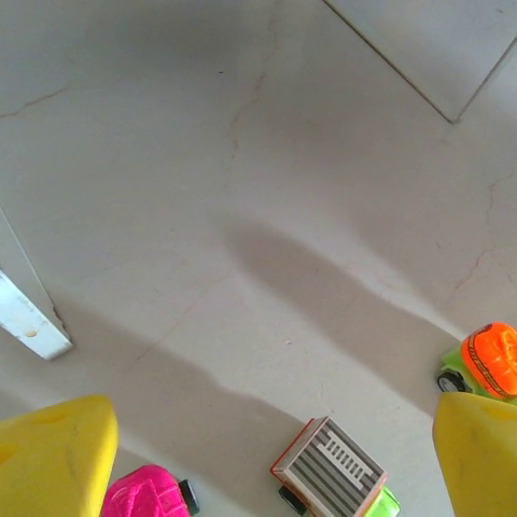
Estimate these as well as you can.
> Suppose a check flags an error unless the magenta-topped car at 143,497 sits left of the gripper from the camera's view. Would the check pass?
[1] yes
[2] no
1
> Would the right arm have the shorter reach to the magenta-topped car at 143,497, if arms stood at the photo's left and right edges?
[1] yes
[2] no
2
